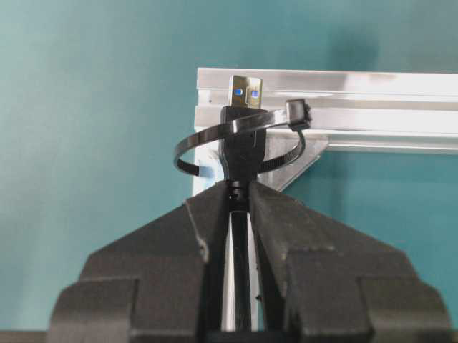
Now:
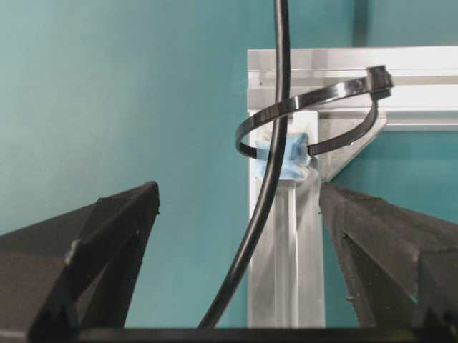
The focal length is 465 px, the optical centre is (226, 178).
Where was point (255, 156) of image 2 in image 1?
[197, 173]
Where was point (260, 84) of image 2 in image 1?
[210, 102]
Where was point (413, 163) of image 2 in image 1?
[356, 183]
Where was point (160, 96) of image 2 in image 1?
[116, 107]
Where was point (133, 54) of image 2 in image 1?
[92, 64]
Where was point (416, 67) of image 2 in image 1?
[358, 92]
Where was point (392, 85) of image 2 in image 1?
[309, 118]
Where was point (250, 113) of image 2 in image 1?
[195, 131]
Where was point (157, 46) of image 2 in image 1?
[115, 57]
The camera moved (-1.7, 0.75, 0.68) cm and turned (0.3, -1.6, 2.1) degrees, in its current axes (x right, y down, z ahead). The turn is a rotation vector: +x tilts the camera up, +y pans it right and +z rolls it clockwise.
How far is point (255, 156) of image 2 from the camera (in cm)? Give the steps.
Same point in image 1: (197, 173)
Lens distortion: small
With the camera's turn undone = (197, 173) rotated by (-0.3, 1.6, -2.1) degrees = (210, 176)
Shift in x = 210 - 255 = -45 px
Pixels from centre = 210 - 226 = -16 px
Depth = (focal length * move right - pixels from centre * move ahead) / shift = (465 * (-1.7) - (-16) * 0.68) / (-45) = (-790.5 - (-10.88)) / (-45) = -779.62 / (-45) = 17.3 cm
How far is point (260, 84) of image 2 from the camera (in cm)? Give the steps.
Same point in image 1: (210, 102)
Lens distortion: small
With the camera's turn undone = (210, 102) rotated by (-0.3, 1.6, -2.1) degrees = (220, 105)
Shift in x = 220 - 260 = -40 px
Pixels from centre = 220 - 226 = -6 px
Depth = (focal length * move right - pixels from centre * move ahead) / shift = (465 * (-1.7) - (-6) * 0.68) / (-40) = (-790.5 - (-4.08)) / (-40) = -786.42 / (-40) = 19.7 cm
